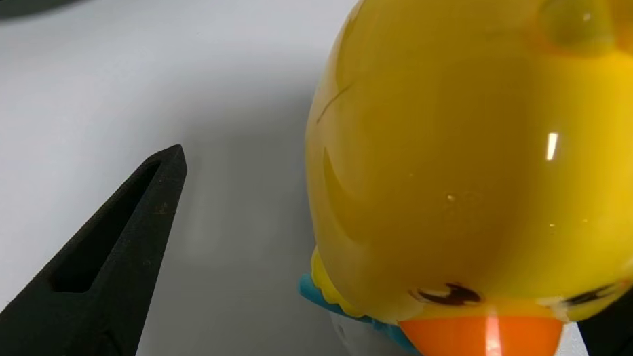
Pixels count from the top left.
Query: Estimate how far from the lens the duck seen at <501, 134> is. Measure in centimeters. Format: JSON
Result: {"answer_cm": 5.0}
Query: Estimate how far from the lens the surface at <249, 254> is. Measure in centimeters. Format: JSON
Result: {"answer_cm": 15.1}
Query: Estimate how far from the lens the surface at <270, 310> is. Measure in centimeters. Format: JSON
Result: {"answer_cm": 14.4}
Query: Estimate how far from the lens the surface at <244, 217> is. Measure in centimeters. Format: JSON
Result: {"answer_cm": 15.5}
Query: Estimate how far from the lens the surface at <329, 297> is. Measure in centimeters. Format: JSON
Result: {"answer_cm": 9.4}
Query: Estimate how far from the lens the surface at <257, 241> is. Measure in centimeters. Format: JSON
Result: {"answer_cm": 15.2}
